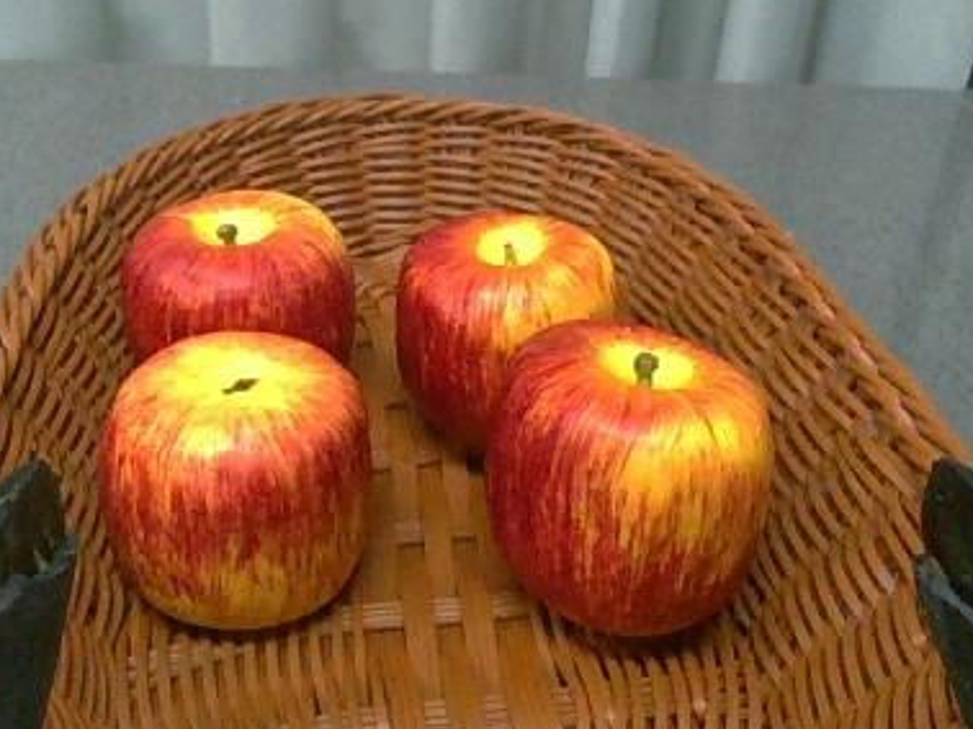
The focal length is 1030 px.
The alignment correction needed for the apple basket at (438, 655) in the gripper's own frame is 0.5cm to the right and 14.1cm down.
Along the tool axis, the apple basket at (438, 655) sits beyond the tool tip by 9.3cm.
